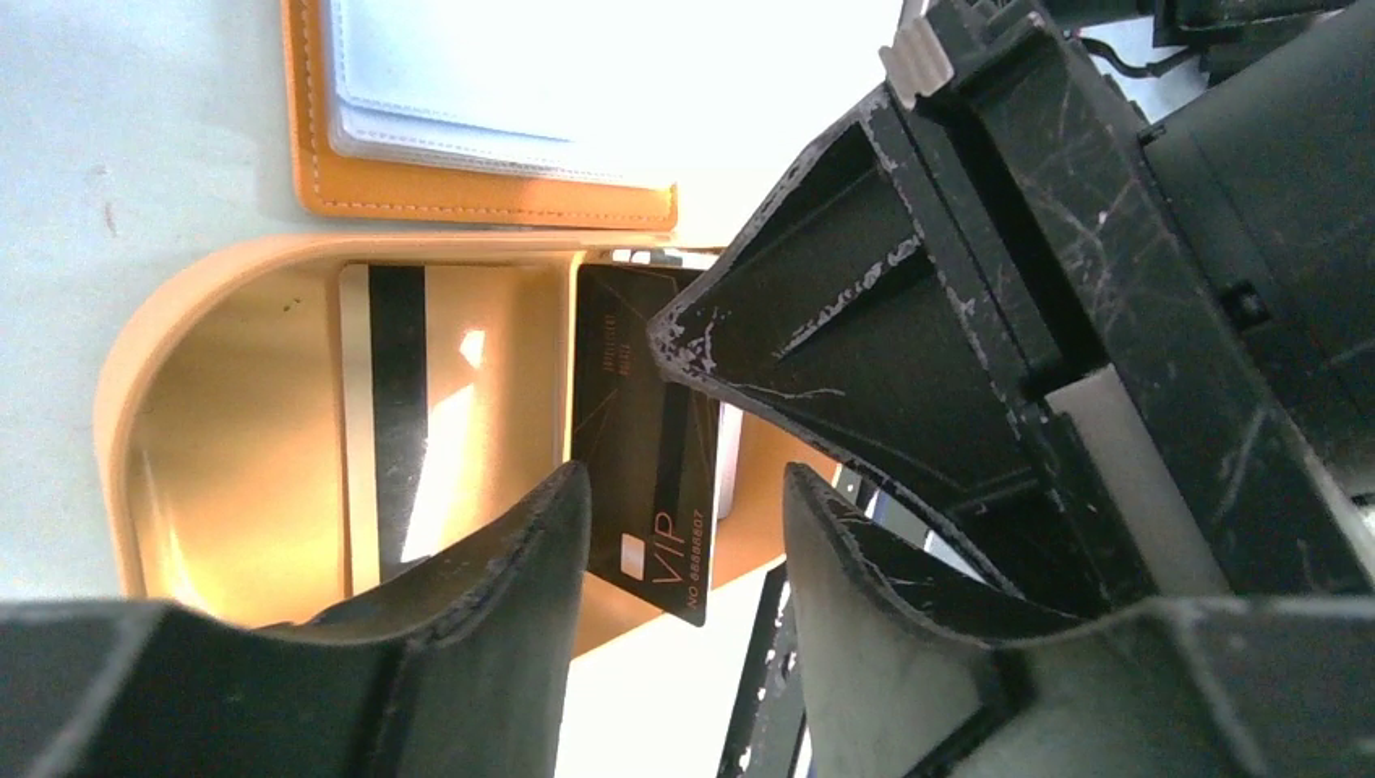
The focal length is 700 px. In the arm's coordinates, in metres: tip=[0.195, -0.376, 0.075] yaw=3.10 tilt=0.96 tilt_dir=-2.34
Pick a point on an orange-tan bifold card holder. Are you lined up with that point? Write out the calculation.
Orange-tan bifold card holder: pixel (360, 187)
Spot straight below the gripper: (683, 474)
Error right in the image ~ -0.040 m
Error up in the image ~ 0.060 m
Image right, in the arm's axes = (cos(yaw), sin(yaw)) = (cos(3.10), sin(3.10)) = (-0.999, 0.042)
Image up, in the arm's axes = (-sin(yaw), cos(yaw)) = (-0.042, -0.999)
Move = error right * image right + error up * image up = -0.040 * (-0.999, 0.042) + 0.060 * (-0.042, -0.999) = (0.037, -0.062) m
Goal = tip + move = (0.195, -0.376) + (0.037, -0.062) = (0.232, -0.438) m
Distance to move = sqrt(0.037**2 + (-0.062)**2) = 0.072 m
Lined up (within 0.02 m)? 0.072 >= 0.02, so no
